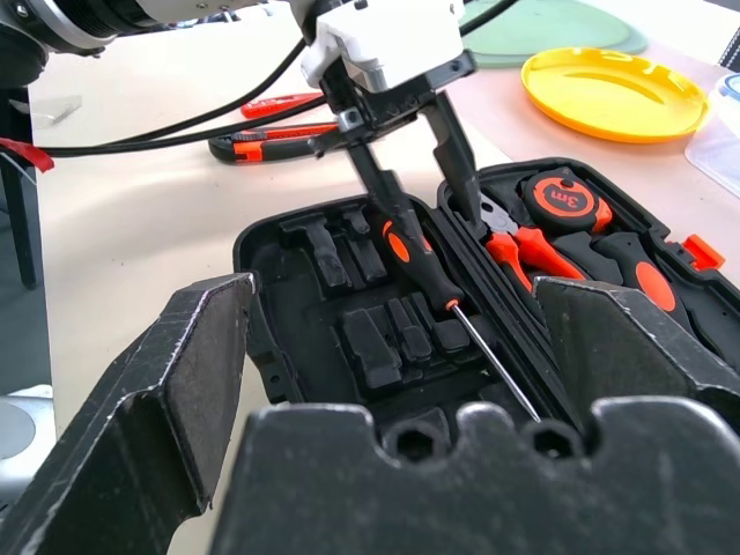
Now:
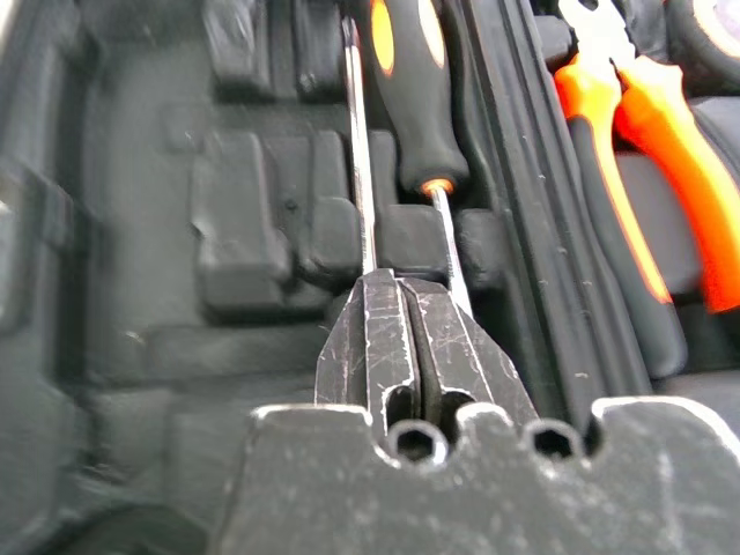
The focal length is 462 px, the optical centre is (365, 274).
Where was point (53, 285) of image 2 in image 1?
[305, 395]
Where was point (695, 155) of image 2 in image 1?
[560, 265]
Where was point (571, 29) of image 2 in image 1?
[485, 223]
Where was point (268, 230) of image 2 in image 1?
[388, 348]
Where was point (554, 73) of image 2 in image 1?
[484, 245]
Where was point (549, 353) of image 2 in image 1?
[529, 365]
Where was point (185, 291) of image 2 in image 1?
[351, 390]
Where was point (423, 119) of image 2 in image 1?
[434, 281]
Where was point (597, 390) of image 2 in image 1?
[554, 374]
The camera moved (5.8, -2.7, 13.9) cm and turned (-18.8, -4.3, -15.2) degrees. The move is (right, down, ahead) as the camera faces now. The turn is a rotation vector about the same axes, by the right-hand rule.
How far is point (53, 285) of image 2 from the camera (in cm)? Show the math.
Same point in image 1: (305, 395)
Lens distortion: small
Corrected for the turn = (305, 395) rotated by (18.8, 4.3, 15.2) degrees = (332, 227)
Parallax in x = 332 - 53 = 279 px
Pixels from centre = 332 - 365 = -33 px
Depth = (focal length * move right - pixels from centre * move ahead) / parallax = (462 * 5.8 - (-33) * 13.9) / 279 = (2679.6 - (-458.7)) / 279 = 3138.3 / 279 = 11.2 cm
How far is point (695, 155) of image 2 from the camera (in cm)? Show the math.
Same point in image 1: (560, 265)
Lens distortion: small
Corrected for the turn = (560, 265) rotated by (18.8, 4.3, 15.2) degrees = (628, 168)
Parallax in x = 628 - 695 = -67 px
Pixels from centre = 628 - 365 = 263 px
Depth = (focal length * move right - pixels from centre * move ahead) / parallax = (462 * 5.8 - 263 * 13.9) / (-67) = (2679.6 - 3655.7) / (-67) = -976.1 / (-67) = 14.6 cm
